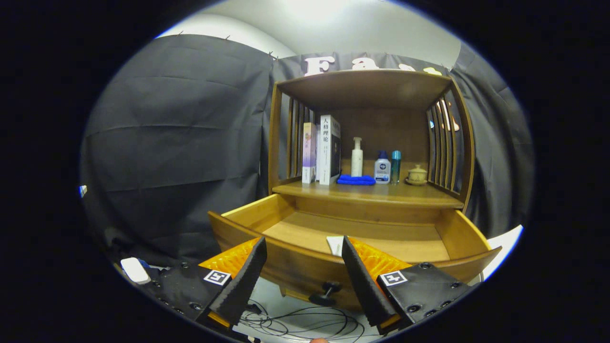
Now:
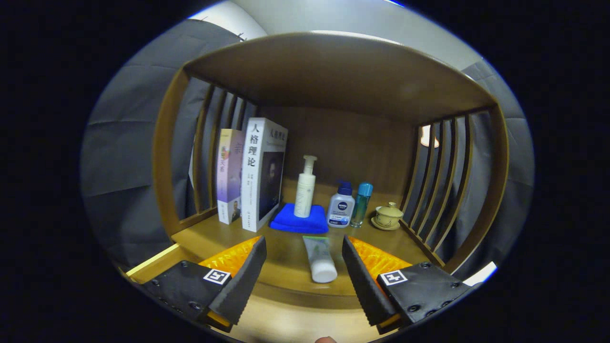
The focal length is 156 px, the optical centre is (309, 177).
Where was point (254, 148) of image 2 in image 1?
[326, 131]
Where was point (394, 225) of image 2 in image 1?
[422, 180]
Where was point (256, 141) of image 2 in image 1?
[327, 127]
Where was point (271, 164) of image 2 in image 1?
[335, 143]
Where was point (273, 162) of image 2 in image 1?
[335, 142]
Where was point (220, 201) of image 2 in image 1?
[305, 167]
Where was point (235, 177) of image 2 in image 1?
[313, 151]
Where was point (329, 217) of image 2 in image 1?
[375, 175]
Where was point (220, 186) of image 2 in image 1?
[305, 157]
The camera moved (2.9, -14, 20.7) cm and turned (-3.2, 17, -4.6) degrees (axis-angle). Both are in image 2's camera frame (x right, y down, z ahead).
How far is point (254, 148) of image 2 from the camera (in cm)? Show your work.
In image 1: (326, 131)
Lens distortion: too large to triangulate
Estimated depth ≈ 27.3 cm
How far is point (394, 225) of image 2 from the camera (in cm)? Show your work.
In image 1: (422, 180)
Lens distortion: too large to triangulate
Estimated depth ≈ 36.1 cm
